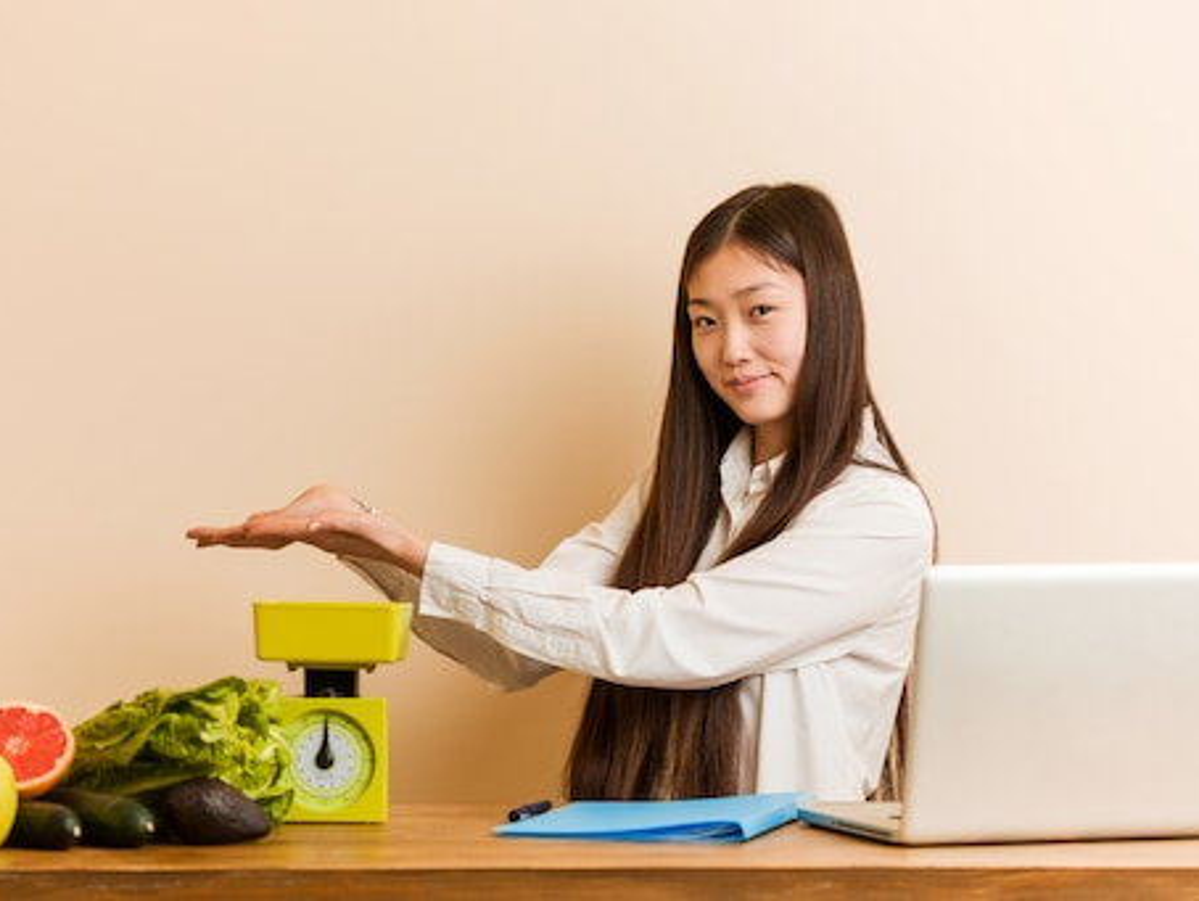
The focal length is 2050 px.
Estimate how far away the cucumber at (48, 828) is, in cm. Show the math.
Opposite edges: (8, 836), (81, 836)
True span ≈ 7.3 cm
Apparent span = 81 - 8 = 73 px
Depth = focal length · true span / apparent span = 2050 · 7.3 / 73 = 205.0 cm
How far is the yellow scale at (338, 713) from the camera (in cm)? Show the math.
Opposite edges: (330, 600), (330, 822)
True span ≈ 25.6 cm
Apparent span = 822 - 600 = 222 px
Depth = focal length · true span / apparent span = 2050 · 25.6 / 222 = 236.4 cm
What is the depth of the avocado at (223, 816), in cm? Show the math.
Opposite edges: (160, 819), (269, 813)
True span ≈ 11.1 cm
Apparent span = √((269 - 160)² + (819 - 813)²) = 109 px
Depth = focal length · true span / apparent span = 2050 · 11.1 / 109 = 208.8 cm
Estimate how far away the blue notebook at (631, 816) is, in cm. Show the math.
Opposite edges: (495, 829), (798, 816)
True span ≈ 32.1 cm
Apparent span = √((798 - 495)² + (829 - 816)²) = 303 px
Depth = focal length · true span / apparent span = 2050 · 32.1 / 303 = 217.2 cm
